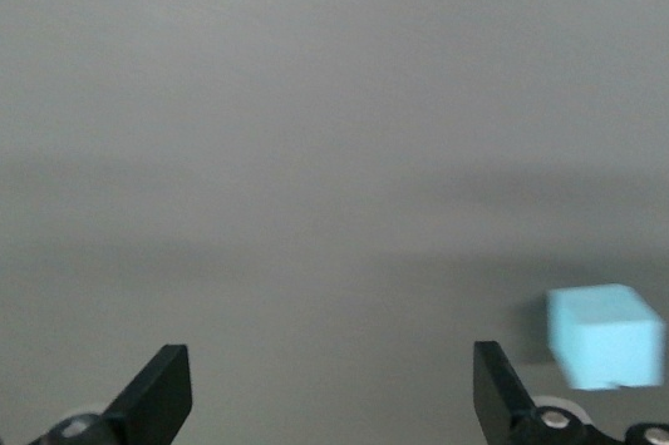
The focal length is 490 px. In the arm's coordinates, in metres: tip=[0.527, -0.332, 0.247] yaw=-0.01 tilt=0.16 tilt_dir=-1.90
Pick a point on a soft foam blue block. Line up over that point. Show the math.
Soft foam blue block: pixel (606, 335)
Where the gripper would land: (367, 193)
Gap right in the picture ≈ 0.181 m
Gap up in the picture ≈ -0.095 m
Picture right, in the arm's axes = (cos(yaw), sin(yaw)) = (cos(-0.01), sin(-0.01)) = (1.000, -0.010)
Picture up, in the arm's axes = (-sin(yaw), cos(yaw)) = (0.010, 1.000)
Move = gap right * picture right + gap up * picture up = 0.181 * (1.000, -0.010) + (-0.095) * (0.010, 1.000) = (0.180, -0.097) m
New position = tip + move = (0.527, -0.332) + (0.180, -0.097) = (0.707, -0.429) m
Length of the move = sqrt(0.180^2 + (-0.097)^2) = 0.204 m
Lined up already (within 0.02 m)? 0.204 >= 0.02, so no
